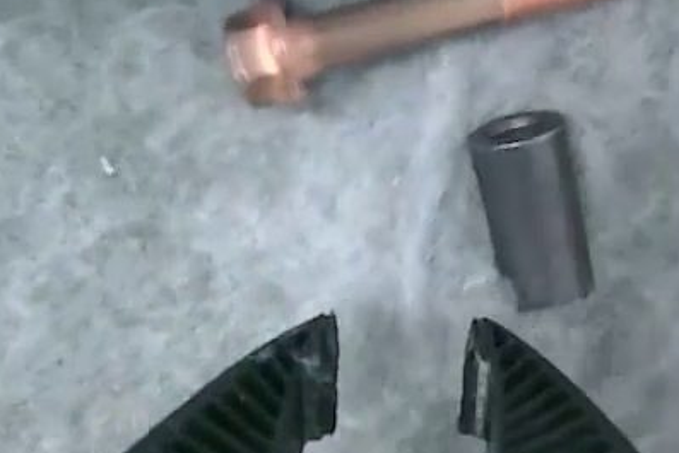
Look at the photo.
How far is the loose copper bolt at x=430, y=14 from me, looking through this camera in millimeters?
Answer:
Roughly 133 mm
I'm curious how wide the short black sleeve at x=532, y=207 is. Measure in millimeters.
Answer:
Roughly 18 mm
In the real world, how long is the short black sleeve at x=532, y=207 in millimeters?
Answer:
Roughly 39 mm
